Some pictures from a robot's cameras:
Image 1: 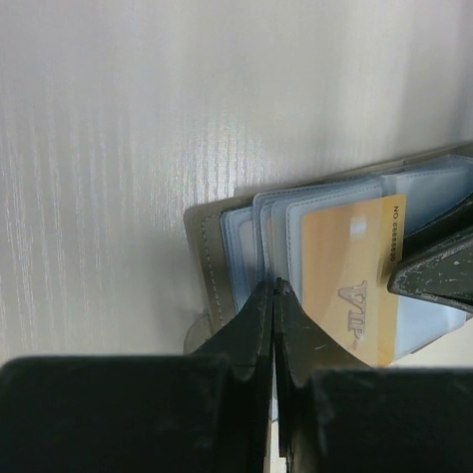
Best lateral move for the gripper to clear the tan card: left.
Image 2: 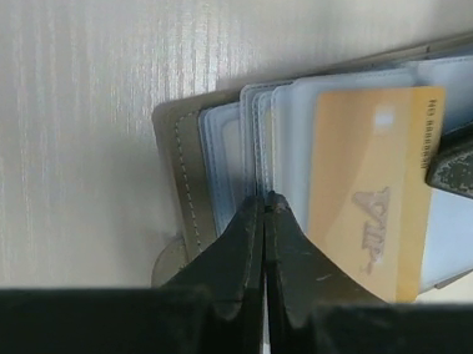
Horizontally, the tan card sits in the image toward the right.
